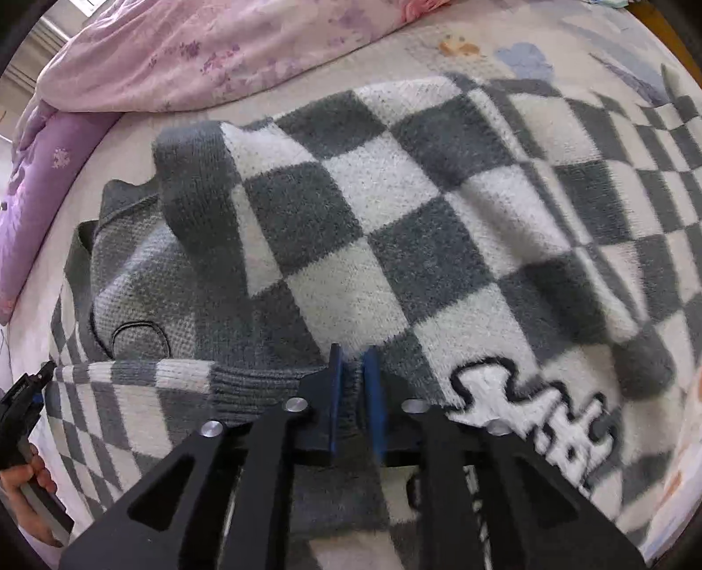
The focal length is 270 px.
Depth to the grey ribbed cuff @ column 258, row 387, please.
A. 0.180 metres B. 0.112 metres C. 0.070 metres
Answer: B
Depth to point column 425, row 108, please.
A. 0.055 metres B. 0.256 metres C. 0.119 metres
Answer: C
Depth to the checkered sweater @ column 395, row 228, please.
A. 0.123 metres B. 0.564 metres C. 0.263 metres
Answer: A
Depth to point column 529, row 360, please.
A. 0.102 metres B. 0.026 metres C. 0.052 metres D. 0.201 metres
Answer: A
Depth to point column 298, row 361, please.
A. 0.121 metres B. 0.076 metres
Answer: A
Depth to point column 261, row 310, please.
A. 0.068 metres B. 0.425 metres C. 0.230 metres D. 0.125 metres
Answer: D
